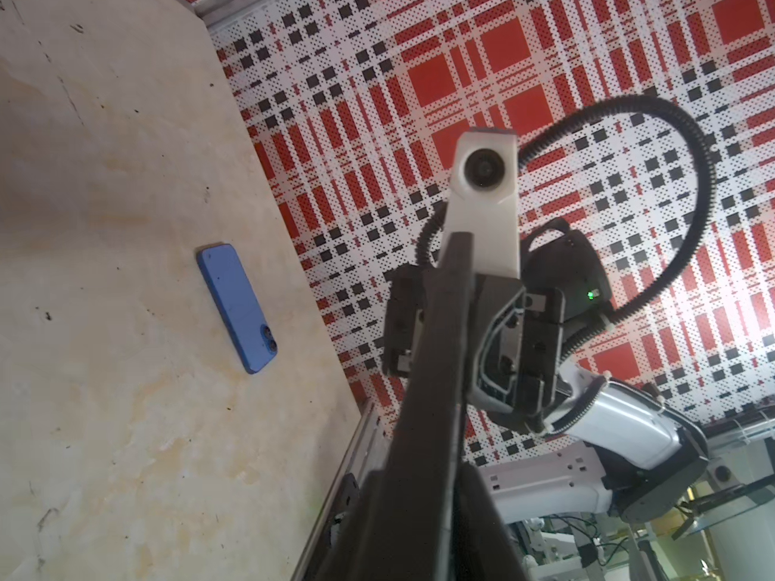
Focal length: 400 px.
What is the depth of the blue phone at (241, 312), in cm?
44.9
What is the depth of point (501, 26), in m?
0.706
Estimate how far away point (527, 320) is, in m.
0.235
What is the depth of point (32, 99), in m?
0.323
